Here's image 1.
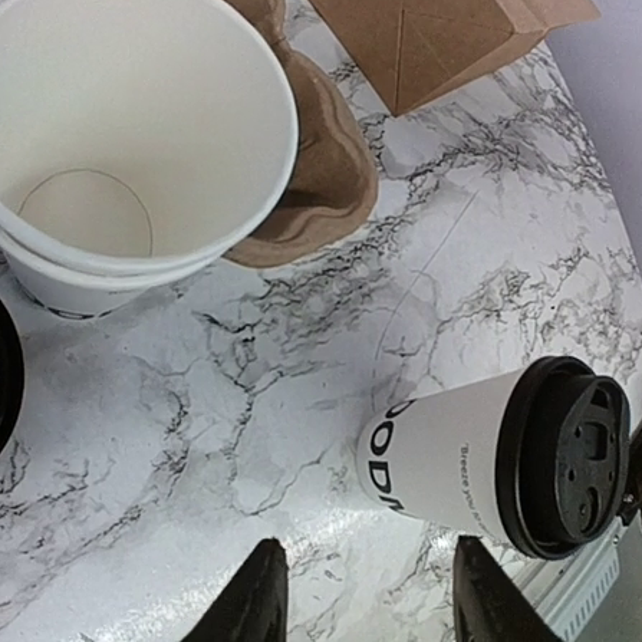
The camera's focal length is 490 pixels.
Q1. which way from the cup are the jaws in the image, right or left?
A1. left

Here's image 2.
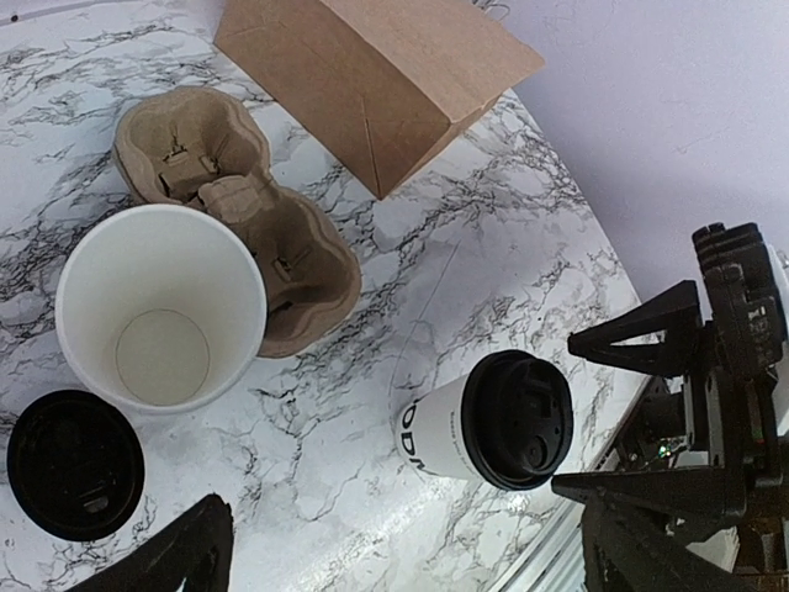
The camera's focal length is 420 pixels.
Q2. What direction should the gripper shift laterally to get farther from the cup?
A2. right

